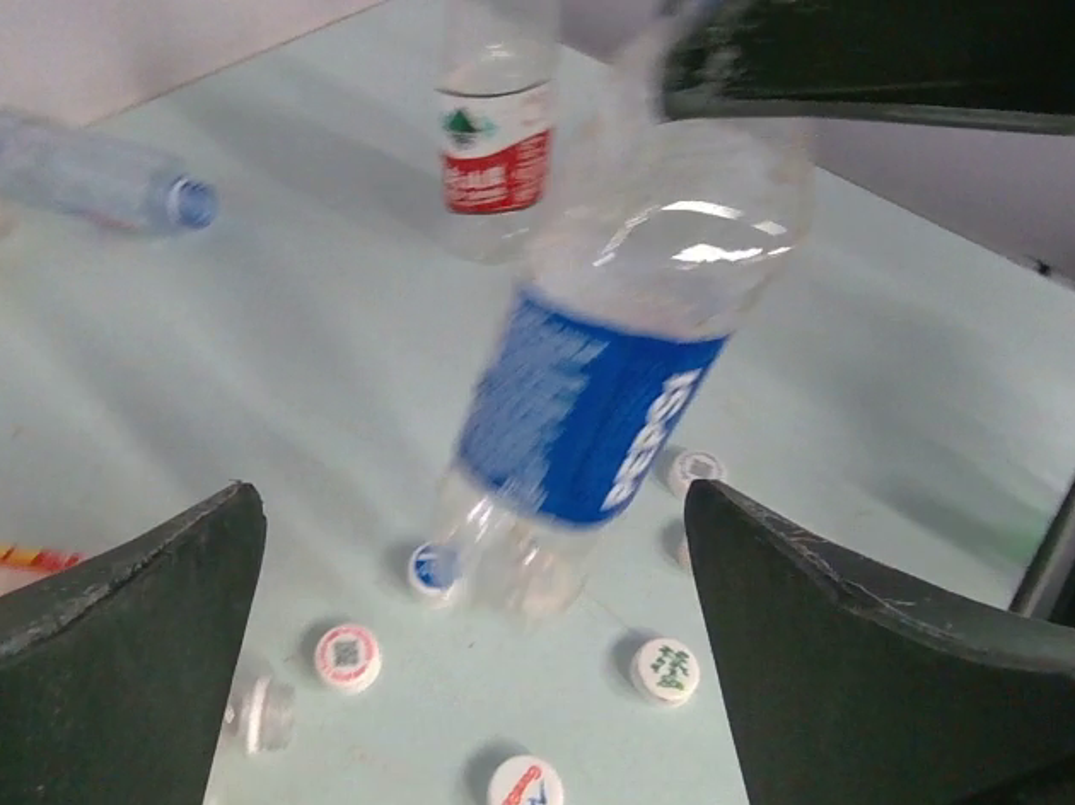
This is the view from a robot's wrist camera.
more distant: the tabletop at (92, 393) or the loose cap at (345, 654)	the tabletop
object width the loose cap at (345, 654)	3.2 cm
